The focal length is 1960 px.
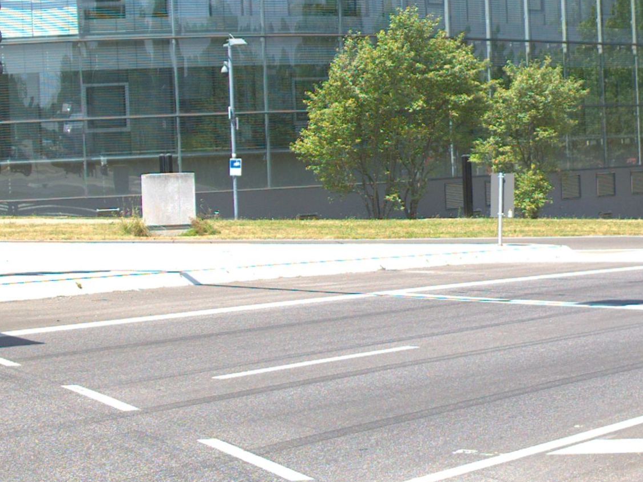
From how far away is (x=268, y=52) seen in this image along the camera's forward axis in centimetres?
5624

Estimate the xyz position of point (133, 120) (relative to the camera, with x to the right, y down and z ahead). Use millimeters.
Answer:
(-5321, -3388, 55351)

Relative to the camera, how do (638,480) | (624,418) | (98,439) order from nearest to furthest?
(638,480)
(98,439)
(624,418)

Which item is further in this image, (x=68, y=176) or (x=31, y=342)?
(x=68, y=176)

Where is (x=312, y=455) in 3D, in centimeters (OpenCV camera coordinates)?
(-5, 118, 1088)

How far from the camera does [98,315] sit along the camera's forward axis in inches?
784

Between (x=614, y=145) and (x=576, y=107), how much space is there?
13.3 m

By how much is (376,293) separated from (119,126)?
106 ft

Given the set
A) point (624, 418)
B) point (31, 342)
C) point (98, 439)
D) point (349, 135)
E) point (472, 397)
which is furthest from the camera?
point (349, 135)

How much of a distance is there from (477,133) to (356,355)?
36.4 metres

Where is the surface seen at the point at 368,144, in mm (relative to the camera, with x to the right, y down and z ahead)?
(1209, -2483, 50880)

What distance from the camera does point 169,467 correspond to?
1043 cm

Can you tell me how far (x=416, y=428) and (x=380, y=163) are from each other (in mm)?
40670

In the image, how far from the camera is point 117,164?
5453 cm

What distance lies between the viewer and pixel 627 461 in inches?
421

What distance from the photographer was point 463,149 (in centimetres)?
5278

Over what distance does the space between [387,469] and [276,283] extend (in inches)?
571

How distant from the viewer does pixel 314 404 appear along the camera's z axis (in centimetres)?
1311

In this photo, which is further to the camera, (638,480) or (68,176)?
(68,176)

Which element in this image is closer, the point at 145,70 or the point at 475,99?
the point at 475,99

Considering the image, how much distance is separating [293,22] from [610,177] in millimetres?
17136

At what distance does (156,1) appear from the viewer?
181 feet

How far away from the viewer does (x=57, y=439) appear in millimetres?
11440
